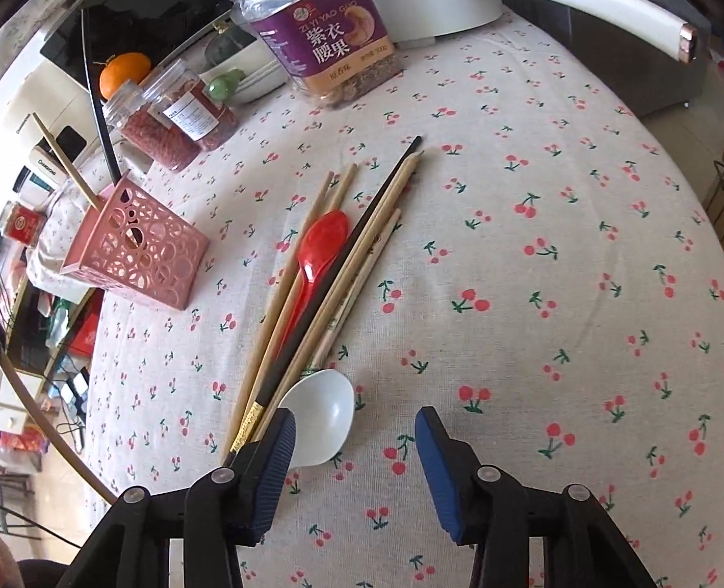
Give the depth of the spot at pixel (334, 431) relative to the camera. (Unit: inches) About 5.3 in.
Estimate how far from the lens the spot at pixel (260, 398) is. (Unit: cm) About 15.2 cm.
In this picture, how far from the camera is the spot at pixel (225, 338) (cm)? About 19.2 cm.
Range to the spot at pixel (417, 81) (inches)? About 9.1 in.
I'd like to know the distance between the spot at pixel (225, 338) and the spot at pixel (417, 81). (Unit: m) About 0.263 m.
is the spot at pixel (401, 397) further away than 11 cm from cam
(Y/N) Y.
